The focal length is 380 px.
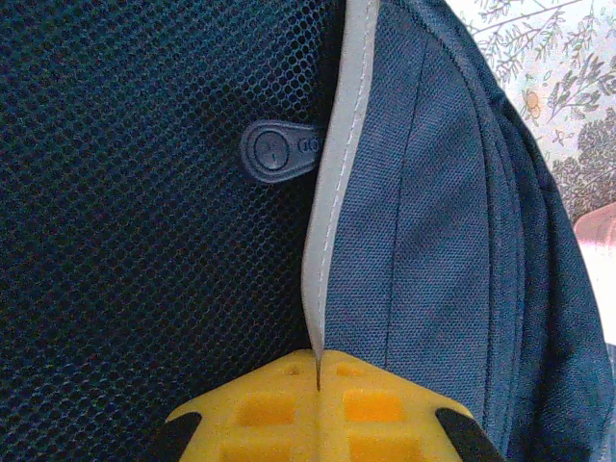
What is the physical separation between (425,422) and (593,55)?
300mm

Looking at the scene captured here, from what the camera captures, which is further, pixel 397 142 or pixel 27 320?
pixel 397 142

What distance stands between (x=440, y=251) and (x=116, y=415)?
86 millimetres

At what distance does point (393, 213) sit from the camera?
3.80 inches

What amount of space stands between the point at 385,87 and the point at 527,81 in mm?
180

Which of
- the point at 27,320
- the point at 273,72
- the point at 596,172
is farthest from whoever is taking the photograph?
the point at 596,172

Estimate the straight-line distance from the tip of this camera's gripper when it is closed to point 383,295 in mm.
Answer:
24

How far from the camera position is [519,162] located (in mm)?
130

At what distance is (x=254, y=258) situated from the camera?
0.089 m

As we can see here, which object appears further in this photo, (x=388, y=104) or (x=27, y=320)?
(x=388, y=104)

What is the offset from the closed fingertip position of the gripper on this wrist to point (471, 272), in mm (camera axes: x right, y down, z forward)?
(44, -23, 13)

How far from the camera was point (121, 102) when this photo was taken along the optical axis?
7.4cm

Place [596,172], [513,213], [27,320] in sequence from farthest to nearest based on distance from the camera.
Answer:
1. [596,172]
2. [513,213]
3. [27,320]

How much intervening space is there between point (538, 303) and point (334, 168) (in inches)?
3.67

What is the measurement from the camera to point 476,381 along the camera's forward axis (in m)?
0.106

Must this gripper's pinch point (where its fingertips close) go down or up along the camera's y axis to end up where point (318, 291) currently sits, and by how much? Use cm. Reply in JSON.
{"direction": "up", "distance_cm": 2.1}

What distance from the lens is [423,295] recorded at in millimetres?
100

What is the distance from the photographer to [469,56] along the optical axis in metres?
0.118

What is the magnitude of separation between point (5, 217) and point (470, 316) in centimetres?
11.0

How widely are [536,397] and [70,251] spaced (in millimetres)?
146

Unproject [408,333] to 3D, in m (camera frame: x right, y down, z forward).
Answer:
(0.025, 0.027, 0.098)

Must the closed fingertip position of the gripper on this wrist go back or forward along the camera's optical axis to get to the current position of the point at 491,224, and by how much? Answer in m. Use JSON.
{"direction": "forward", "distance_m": 0.018}

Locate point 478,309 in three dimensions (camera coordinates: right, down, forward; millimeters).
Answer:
(48, 22, 107)

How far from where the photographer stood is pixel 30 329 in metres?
0.067

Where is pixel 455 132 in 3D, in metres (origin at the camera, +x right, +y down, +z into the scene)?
(0.042, -0.029, 0.109)

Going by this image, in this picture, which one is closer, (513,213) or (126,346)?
(126,346)

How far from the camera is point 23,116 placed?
0.218ft
